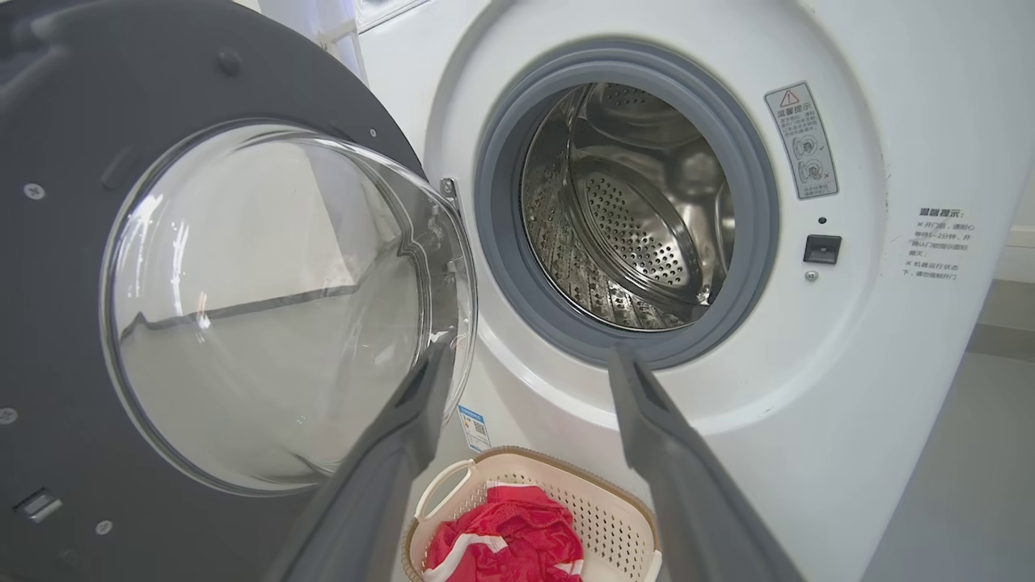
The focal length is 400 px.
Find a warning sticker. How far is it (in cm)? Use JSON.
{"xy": [792, 106], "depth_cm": 26.9}
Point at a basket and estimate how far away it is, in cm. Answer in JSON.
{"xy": [616, 526], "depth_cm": 50.3}
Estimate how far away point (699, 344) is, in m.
0.385
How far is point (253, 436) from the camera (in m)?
0.250
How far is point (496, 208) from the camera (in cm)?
48.1
